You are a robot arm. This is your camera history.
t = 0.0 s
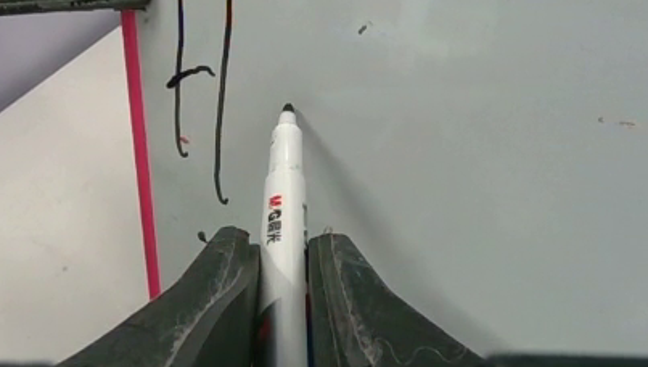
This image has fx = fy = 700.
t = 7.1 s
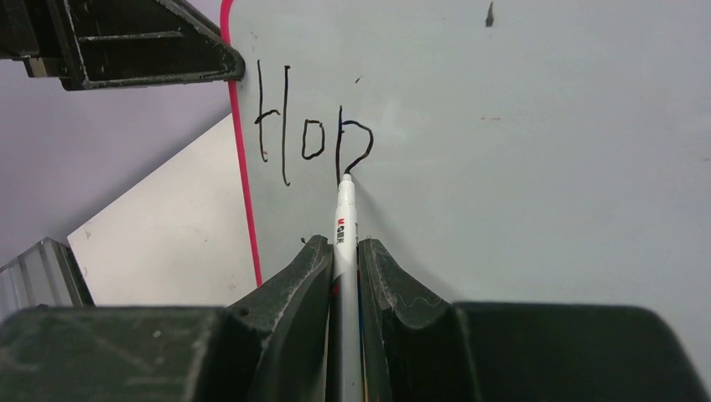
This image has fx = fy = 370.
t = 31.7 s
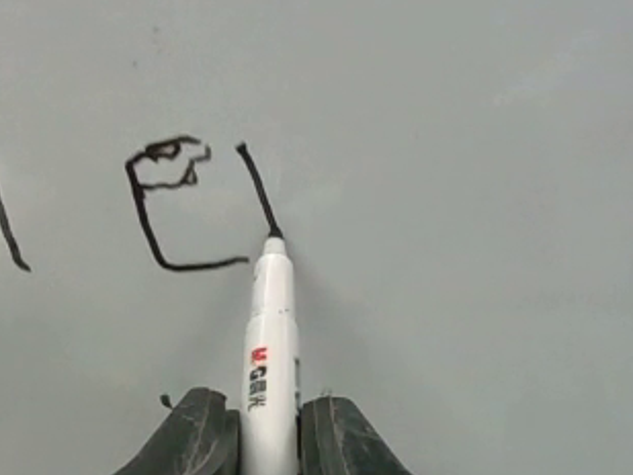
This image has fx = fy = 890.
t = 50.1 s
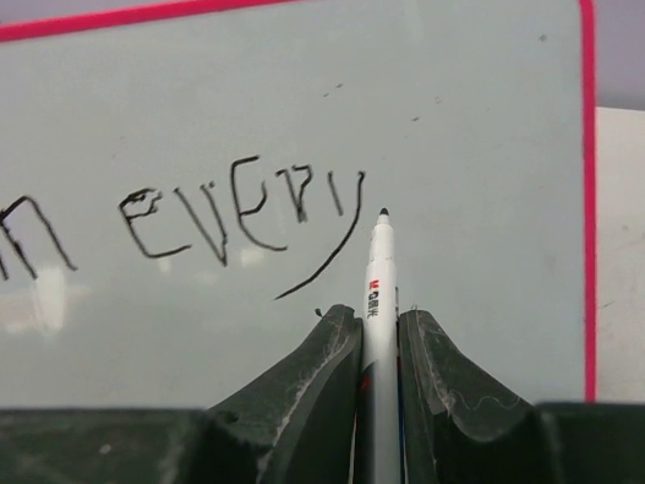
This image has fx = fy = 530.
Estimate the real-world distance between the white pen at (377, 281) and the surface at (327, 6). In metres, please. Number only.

0.132

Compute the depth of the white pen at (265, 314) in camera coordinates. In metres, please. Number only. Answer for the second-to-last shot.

0.164

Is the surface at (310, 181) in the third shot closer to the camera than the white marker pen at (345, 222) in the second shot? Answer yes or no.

no

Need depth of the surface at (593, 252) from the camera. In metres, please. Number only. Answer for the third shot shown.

0.193

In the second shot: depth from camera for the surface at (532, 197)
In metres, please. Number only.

0.149

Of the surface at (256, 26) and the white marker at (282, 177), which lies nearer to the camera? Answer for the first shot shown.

white marker at (282, 177)

